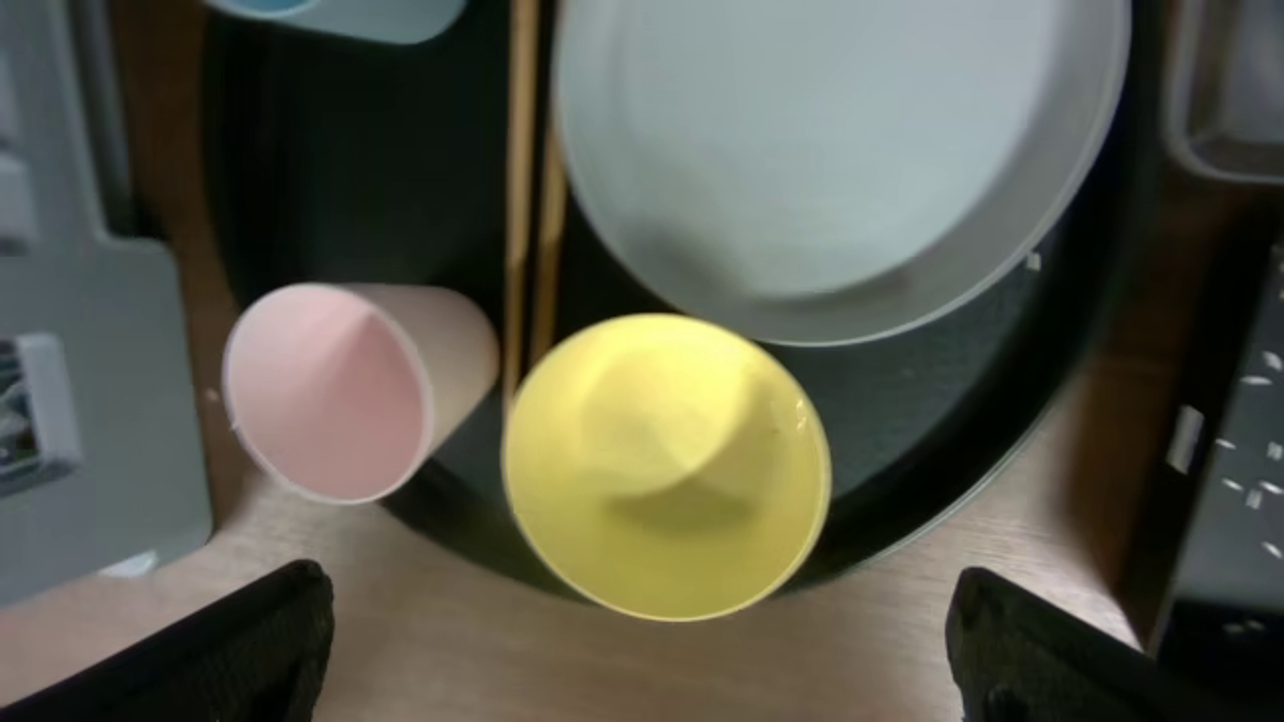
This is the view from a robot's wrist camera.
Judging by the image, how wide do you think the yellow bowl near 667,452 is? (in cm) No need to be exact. approximately 12 cm
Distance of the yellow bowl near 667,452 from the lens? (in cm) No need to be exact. approximately 28 cm
